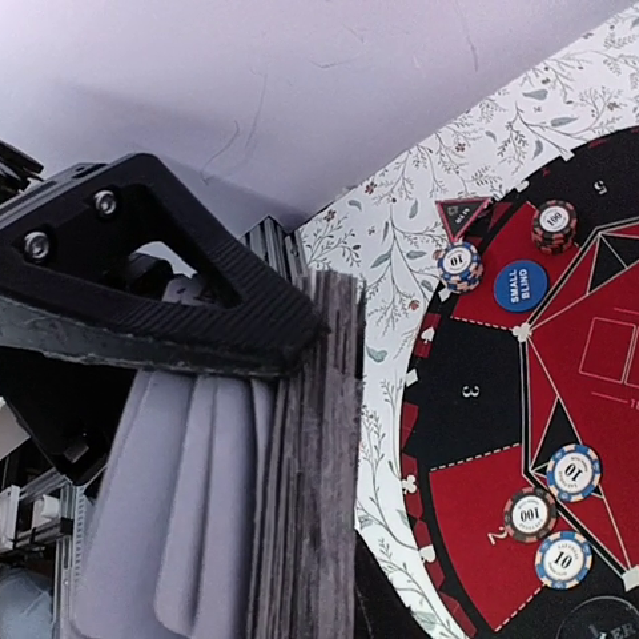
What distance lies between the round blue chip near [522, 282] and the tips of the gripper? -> ~33.0 centimetres
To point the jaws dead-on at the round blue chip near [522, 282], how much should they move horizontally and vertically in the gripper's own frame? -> right 20.2 centimetres and down 3.3 centimetres
